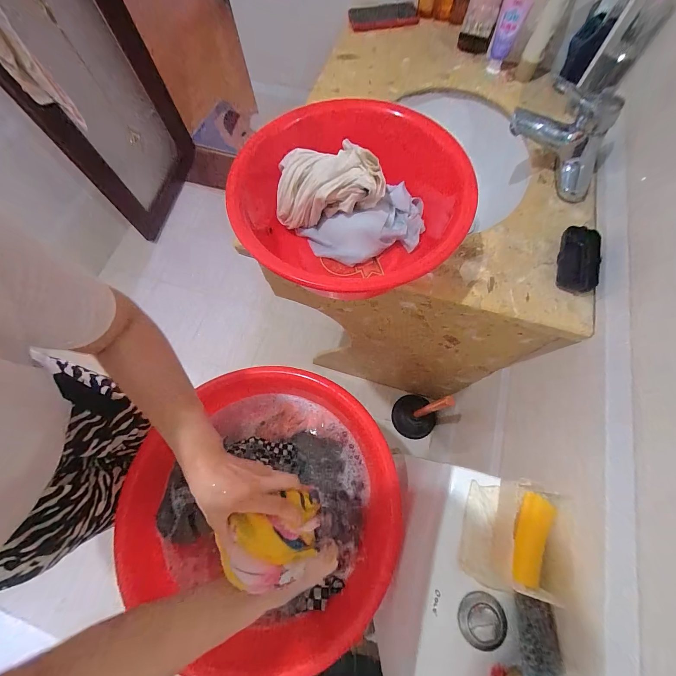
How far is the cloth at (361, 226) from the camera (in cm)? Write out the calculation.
Edges: (316, 256), (422, 201)
Real span ≈ 18.9 cm
Apparent span = √((422 − 316)² + (256 − 201)²) = 119 px
Focal length ≈ 300 px
Distance from the camera = focal length × real span ÷ apparent span = 300 × 18.9 ÷ 119 = 47.6 cm
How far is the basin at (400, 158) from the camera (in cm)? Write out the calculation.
Edges: (225, 198), (478, 198)
Real span ≈ 37.5 cm
Apparent span = 478 − 225 = 253 px
Distance from the camera = focal length × real span ÷ apparent span = 300 × 37.5 ÷ 253 = 44.5 cm
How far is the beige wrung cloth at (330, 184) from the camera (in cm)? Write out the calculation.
Edges: (277, 184), (386, 184)
Real span ≈ 16.6 cm
Apparent span = 386 − 277 = 109 px
Distance from the camera = focal length × real span ÷ apparent span = 300 × 16.6 ÷ 109 = 45.7 cm
